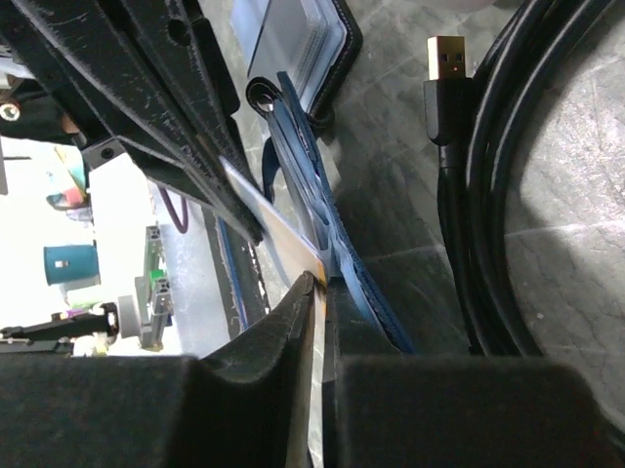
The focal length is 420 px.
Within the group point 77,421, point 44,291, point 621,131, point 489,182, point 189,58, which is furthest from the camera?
point 44,291

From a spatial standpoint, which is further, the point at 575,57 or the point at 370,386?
the point at 575,57

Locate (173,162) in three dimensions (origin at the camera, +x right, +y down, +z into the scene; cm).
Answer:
(-5.6, -2.9, 17.5)

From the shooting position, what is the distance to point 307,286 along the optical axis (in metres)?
0.129

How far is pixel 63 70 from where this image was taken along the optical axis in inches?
6.52

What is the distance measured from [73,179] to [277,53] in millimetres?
3162

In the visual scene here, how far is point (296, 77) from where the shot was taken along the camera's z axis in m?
0.228

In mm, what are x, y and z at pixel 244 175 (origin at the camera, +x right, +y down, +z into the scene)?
(-25, -22, 162)

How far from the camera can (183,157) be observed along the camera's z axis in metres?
0.159

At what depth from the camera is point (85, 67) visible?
14.7cm

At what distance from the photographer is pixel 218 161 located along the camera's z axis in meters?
0.162

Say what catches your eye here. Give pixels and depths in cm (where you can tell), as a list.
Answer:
- USB plug [446, 58]: 12.4 cm
- coiled black cable [502, 195]
- credit card [277, 229]: 15.3 cm

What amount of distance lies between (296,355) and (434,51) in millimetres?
96

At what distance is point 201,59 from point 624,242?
149 mm

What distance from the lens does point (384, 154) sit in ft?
0.608

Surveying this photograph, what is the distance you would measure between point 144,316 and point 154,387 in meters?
1.113

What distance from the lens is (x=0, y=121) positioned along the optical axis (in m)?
1.072

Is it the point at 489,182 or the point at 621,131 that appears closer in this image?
the point at 621,131
